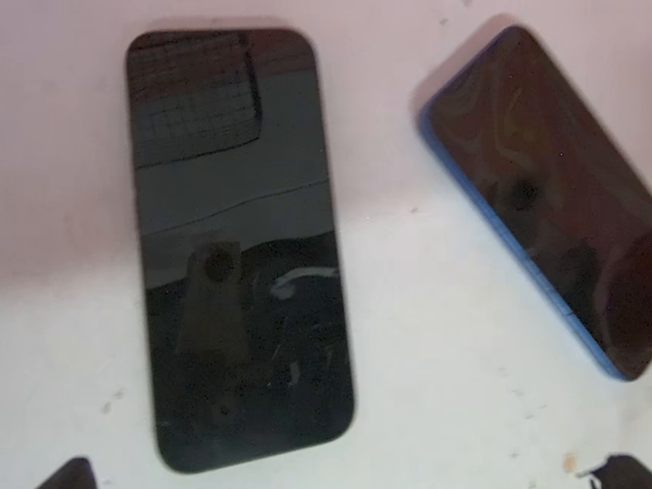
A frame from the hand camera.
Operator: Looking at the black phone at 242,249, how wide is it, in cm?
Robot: The real width of the black phone at 242,249 is roughly 7.2cm.
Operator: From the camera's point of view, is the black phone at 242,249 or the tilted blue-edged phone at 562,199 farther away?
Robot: Of the two, the tilted blue-edged phone at 562,199 and the black phone at 242,249, the farther is the tilted blue-edged phone.
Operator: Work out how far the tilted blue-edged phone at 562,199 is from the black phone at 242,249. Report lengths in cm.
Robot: The real-world distance between the tilted blue-edged phone at 562,199 and the black phone at 242,249 is approximately 14.2cm.
